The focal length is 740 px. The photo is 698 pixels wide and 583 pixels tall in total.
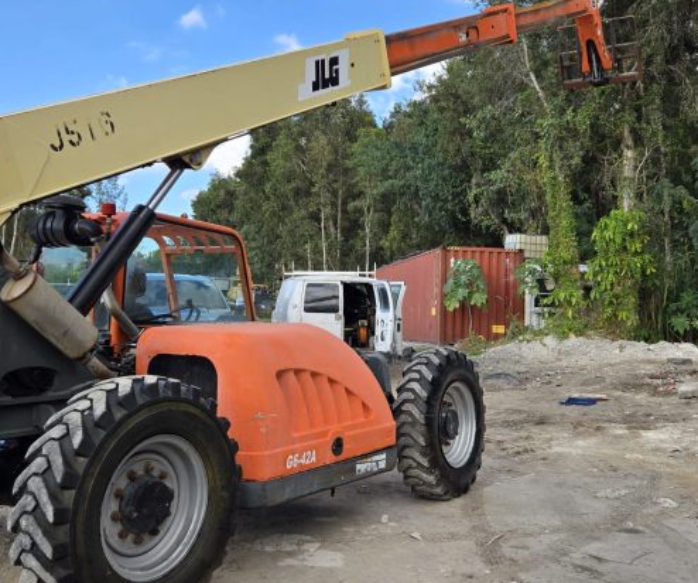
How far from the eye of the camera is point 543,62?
884 inches

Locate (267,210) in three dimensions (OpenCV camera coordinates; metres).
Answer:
(-6.37, -6.38, 57.62)

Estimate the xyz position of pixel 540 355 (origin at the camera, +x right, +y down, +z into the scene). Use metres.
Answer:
(4.59, 1.54, 17.64)

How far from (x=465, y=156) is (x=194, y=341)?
93.2 feet

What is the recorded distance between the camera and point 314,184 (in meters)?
53.1

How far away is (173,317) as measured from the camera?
528 centimetres

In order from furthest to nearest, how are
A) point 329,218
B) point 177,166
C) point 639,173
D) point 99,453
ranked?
point 329,218 → point 639,173 → point 177,166 → point 99,453

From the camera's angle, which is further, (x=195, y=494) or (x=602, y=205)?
(x=602, y=205)

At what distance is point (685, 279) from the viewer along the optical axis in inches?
764

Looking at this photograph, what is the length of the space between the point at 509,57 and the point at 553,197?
581 centimetres

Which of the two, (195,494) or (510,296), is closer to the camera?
(195,494)

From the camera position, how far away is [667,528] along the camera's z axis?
17.3 feet

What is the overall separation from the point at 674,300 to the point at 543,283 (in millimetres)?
3397

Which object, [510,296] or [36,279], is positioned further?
[510,296]

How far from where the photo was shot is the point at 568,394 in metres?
12.7

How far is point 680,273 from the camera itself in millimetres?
19286

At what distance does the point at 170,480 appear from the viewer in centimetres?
371

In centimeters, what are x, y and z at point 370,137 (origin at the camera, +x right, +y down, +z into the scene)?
(138, -962, 4590)

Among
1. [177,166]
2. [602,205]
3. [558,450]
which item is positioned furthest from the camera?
[602,205]

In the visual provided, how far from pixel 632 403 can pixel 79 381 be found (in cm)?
948

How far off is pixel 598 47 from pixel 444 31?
3.56m

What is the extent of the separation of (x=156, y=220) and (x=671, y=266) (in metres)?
17.1

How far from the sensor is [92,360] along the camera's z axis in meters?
4.14
